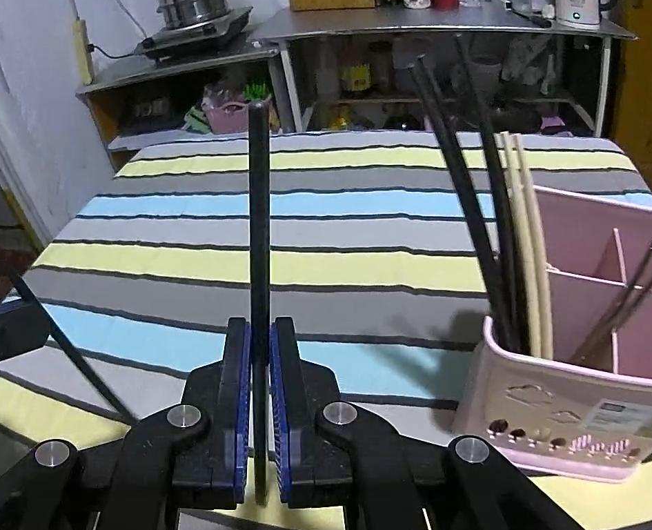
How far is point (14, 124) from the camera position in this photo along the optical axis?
3.278 feet

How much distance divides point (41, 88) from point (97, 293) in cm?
109.4

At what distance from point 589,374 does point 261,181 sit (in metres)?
0.17

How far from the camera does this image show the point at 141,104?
1380mm

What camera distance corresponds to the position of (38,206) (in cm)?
118.6

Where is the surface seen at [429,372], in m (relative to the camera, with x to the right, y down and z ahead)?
(0.077, 0.079, 0.300)

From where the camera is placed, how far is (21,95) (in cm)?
98.0

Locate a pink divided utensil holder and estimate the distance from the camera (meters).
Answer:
[597,355], 0.195 meters

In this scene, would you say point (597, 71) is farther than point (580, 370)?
Yes

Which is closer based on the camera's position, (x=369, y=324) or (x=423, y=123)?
(x=369, y=324)

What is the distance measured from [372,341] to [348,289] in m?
0.06

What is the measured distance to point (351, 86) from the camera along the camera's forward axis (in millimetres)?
1452

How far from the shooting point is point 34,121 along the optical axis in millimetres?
1059

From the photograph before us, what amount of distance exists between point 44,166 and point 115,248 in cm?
101.6

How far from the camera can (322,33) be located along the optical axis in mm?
1053

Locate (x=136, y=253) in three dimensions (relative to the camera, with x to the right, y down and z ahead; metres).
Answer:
(-0.210, -0.010, 0.442)

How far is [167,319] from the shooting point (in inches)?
14.39

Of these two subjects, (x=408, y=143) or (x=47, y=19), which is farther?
(x=47, y=19)
